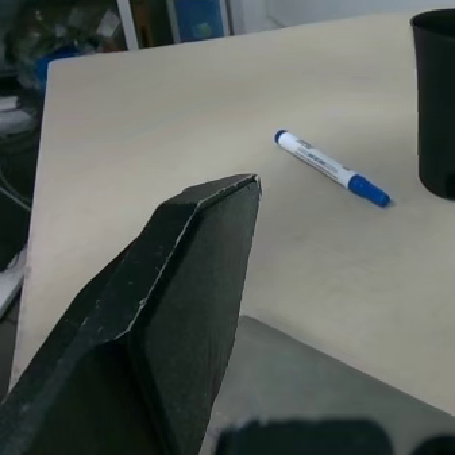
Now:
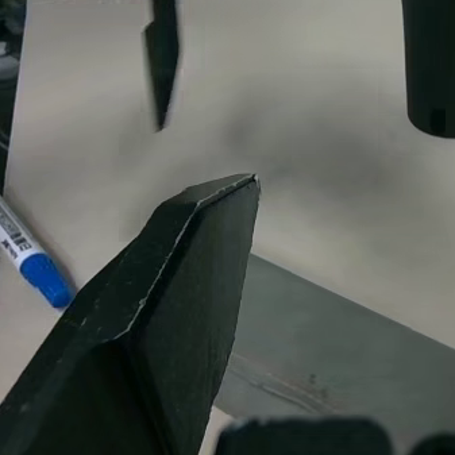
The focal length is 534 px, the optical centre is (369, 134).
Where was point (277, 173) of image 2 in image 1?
[293, 237]
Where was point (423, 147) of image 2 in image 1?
[436, 211]
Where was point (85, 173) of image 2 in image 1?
[104, 237]
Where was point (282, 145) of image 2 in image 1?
[298, 208]
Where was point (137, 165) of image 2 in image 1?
hidden
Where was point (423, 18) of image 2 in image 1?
[436, 86]
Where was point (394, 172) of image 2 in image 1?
[409, 236]
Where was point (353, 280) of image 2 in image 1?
[372, 349]
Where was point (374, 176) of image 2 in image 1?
[389, 240]
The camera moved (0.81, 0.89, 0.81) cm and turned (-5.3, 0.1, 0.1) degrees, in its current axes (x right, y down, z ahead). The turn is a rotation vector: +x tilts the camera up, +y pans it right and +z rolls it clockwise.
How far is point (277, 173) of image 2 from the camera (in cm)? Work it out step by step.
Match in image 1: (293, 237)
Lens distortion: small
Corrected for the turn = (293, 237) rotated by (5.3, -0.1, -0.1) degrees = (293, 187)
Shift in x = 293 - 277 = 16 px
Pixels from centre = 293 - 369 = -76 px
Depth = (focal length * move right - pixels from centre * move ahead) / shift = (534 * 0.81 - (-76) * 0.81) / 16 = (432.54 - (-61.56)) / 16 = 494.1 / 16 = 30.9 cm
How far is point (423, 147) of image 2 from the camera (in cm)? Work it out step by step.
Match in image 1: (436, 211)
Lens distortion: small
Corrected for the turn = (436, 211) rotated by (5.3, -0.1, -0.1) degrees = (435, 161)
Shift in y = 161 - 147 = 14 px
Pixels from centre = 161 - 134 = 27 px
Depth = (focal length * move down - pixels from centre * move ahead) / shift = (534 * 0.89 - 27 * 0.81) / 14 = (475.26 - 21.87) / 14 = 453.39 / 14 = 32.4 cm
